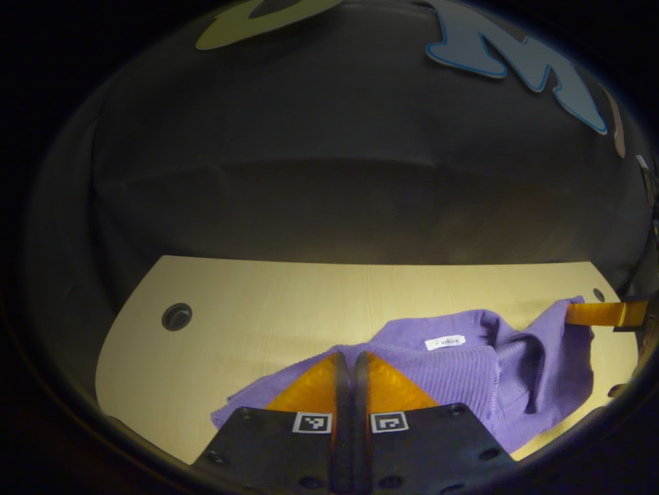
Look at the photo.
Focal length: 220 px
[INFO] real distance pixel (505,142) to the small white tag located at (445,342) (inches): 13.8
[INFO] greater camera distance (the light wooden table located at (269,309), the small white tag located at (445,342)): light wooden table
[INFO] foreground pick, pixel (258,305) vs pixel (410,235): pixel (258,305)
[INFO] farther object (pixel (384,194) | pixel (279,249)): pixel (279,249)
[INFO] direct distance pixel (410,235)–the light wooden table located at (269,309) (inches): 9.8
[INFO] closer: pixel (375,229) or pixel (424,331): pixel (424,331)
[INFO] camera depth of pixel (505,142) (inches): 8.8
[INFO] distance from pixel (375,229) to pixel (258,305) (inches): 8.6
